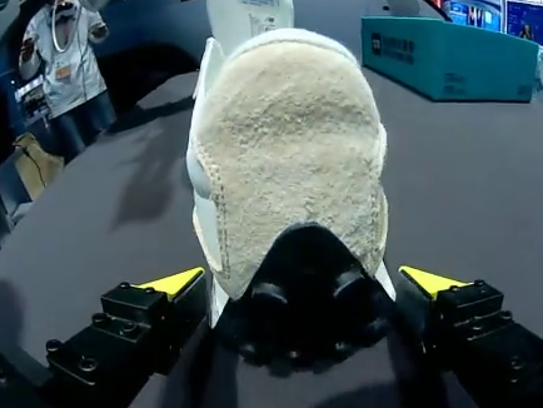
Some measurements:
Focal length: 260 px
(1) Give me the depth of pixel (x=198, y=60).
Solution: 231.0 centimetres
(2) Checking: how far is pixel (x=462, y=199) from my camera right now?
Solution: 16.9 centimetres
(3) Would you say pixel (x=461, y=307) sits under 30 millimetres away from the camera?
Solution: no
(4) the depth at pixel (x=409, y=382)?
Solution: 8.7 centimetres
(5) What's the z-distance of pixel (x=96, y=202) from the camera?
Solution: 24.0 centimetres
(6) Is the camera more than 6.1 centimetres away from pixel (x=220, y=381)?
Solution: yes
